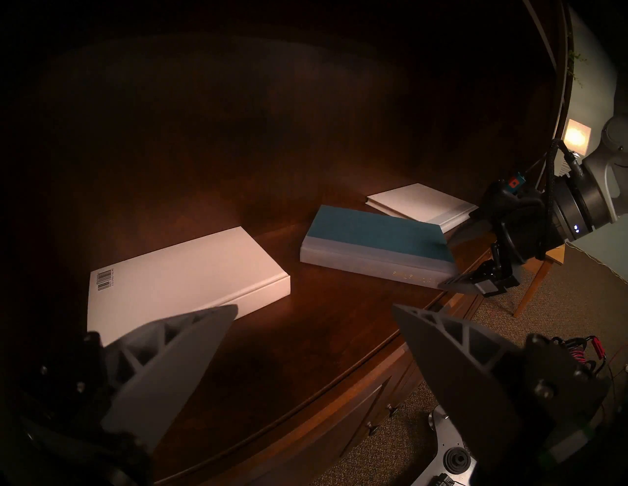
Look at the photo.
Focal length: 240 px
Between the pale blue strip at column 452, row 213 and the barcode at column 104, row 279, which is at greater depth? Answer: The pale blue strip, it's more distant.
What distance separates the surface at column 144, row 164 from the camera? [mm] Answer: Maybe 275 mm.
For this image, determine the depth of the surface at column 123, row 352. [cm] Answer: Depth: 6.1 cm.
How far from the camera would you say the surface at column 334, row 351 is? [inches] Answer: The depth is 10.1 in.
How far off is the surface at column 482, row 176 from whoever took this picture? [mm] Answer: About 557 mm from the camera.
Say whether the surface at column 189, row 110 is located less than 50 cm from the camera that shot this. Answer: yep
